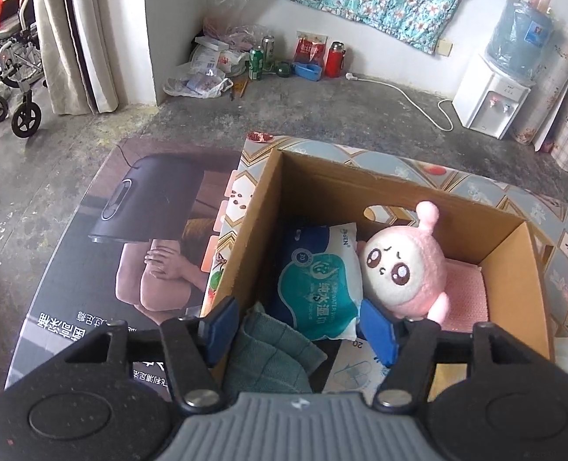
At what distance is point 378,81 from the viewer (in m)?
1.618

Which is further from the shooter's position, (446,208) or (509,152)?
(509,152)

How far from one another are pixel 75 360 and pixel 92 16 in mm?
1427

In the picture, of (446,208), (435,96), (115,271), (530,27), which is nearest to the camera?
(446,208)

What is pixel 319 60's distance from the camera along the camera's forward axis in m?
1.605

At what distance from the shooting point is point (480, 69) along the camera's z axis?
4.138ft

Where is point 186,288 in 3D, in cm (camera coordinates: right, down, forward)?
(-11.8, 6.9, 37.8)

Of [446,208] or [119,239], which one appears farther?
[119,239]

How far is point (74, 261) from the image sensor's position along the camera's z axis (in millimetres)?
377

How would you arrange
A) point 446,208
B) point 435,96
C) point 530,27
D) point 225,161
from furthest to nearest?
point 435,96, point 530,27, point 225,161, point 446,208

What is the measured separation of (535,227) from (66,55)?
163.3 cm

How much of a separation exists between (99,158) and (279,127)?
2.410ft

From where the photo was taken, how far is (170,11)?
44.52 inches

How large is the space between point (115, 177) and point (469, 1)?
1691 millimetres

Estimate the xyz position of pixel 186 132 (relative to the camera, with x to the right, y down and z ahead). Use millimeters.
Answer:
(-388, -385, 1218)

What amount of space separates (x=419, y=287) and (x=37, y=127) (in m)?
1.678

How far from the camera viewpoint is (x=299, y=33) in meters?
1.525

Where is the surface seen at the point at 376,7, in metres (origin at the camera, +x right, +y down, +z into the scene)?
(0.445, -1.107, 1.302)

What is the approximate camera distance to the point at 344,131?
4.236 ft

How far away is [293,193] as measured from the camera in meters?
0.338

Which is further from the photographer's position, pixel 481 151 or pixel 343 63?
pixel 343 63

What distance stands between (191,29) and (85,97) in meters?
0.618

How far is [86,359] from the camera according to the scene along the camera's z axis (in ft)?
0.236
